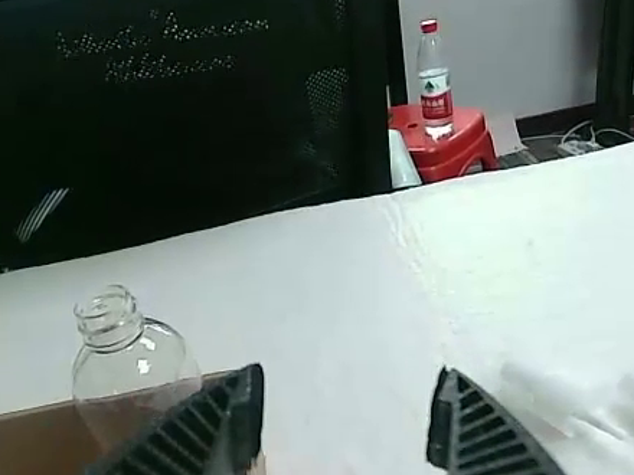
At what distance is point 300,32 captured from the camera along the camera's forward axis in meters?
0.608

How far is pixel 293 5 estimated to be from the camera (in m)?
0.592

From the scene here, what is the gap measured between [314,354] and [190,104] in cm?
33.4

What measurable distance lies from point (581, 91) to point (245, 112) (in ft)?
5.304

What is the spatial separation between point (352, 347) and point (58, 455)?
7.11 inches

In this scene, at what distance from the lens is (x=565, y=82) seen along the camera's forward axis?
6.470 feet

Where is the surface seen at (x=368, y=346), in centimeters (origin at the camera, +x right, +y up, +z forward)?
(3.1, -6.7, 39.7)

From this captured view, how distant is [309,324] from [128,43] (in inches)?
13.04

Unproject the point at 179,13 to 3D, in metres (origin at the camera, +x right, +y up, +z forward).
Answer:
(-0.123, 0.199, 0.587)

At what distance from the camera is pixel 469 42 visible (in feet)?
6.180

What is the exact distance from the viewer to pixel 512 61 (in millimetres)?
1924

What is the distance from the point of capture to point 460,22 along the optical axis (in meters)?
1.852

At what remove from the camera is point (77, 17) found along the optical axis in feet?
1.898

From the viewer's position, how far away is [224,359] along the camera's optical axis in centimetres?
40.7

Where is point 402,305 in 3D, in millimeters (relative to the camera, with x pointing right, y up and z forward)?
(56, -45, 428)

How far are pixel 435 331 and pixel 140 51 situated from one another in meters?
0.384

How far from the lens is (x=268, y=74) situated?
0.626 m

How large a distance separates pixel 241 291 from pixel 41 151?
31.0 cm
